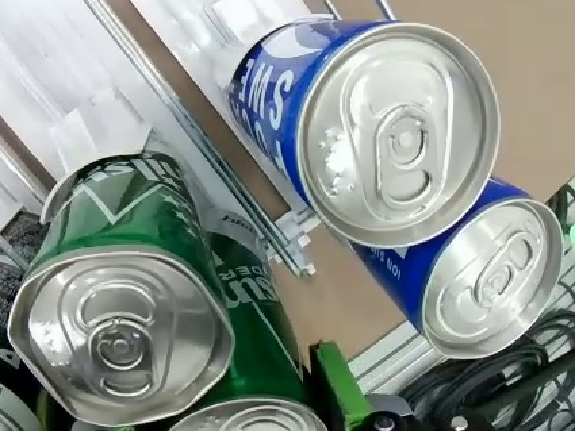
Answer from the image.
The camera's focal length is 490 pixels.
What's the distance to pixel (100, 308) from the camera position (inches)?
About 4 in.

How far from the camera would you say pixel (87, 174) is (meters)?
About 0.15 m.

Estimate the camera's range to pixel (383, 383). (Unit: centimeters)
About 53 cm.

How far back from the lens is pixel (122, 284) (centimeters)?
About 10 cm.

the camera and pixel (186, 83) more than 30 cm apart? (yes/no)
No.

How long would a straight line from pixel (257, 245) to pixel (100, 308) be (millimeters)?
About 120 mm.

